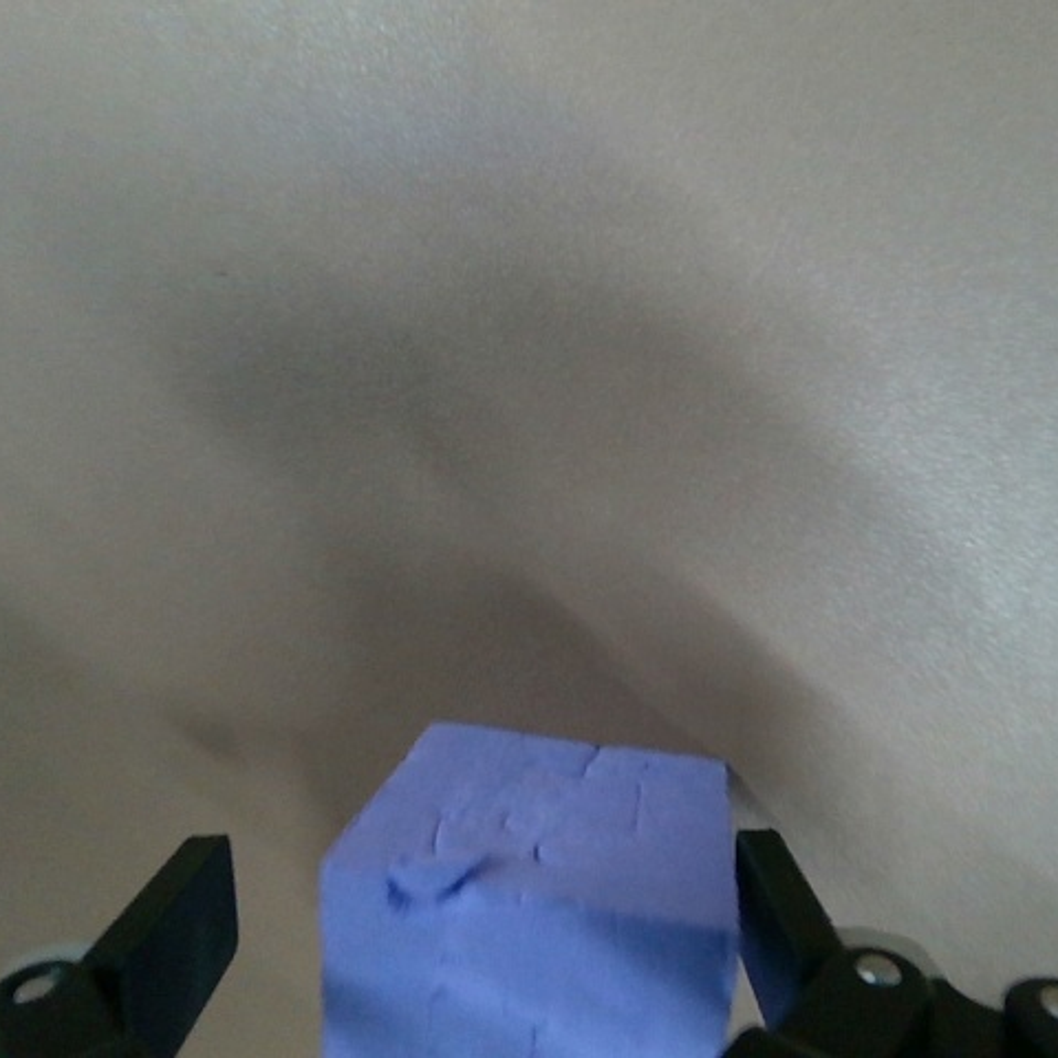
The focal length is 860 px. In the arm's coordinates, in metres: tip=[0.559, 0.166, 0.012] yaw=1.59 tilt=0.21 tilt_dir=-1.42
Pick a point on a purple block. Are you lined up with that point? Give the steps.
Purple block: pixel (538, 907)
Where the gripper would land: (487, 842)
Error right in the picture: about 0.019 m
Error up in the picture: about 0.018 m (measured in the arm's xy plane; from this camera angle, the point appears below the landing spot)
Picture right, in the arm's axes = (cos(yaw), sin(yaw)) = (cos(1.59), sin(1.59)) = (-0.019, 1.000)
Picture up, in the arm's axes = (-sin(yaw), cos(yaw)) = (-1.000, -0.019)
Move = error right * picture right + error up * picture up = 0.019 * (-0.019, 1.000) + 0.018 * (-1.000, -0.019) = (-0.018, 0.019) m
Goal = tip + move = (0.559, 0.166) + (-0.018, 0.019) = (0.541, 0.185) m
Length of the move = sqrt((-0.018)^2 + 0.019^2) = 0.026 m
Lined up (within 0.02 m)? 0.026 >= 0.02, so no
